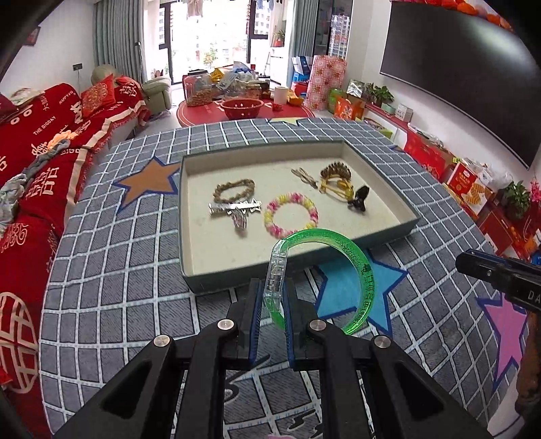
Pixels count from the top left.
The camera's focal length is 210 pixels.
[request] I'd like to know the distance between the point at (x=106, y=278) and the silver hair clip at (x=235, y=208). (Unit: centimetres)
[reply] About 18.3cm.
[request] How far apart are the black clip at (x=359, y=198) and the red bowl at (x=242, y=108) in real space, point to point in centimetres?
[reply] About 65.2cm.
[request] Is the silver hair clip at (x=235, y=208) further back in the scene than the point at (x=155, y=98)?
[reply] No.
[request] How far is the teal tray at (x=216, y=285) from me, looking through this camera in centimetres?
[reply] About 18.2cm.
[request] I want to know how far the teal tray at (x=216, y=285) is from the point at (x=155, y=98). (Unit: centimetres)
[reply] About 250.8cm.
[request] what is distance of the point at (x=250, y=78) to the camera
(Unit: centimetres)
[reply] About 107.7cm.
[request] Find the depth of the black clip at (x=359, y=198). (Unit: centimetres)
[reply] About 26.2cm.
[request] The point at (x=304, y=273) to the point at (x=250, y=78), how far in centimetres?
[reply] About 135.5cm.
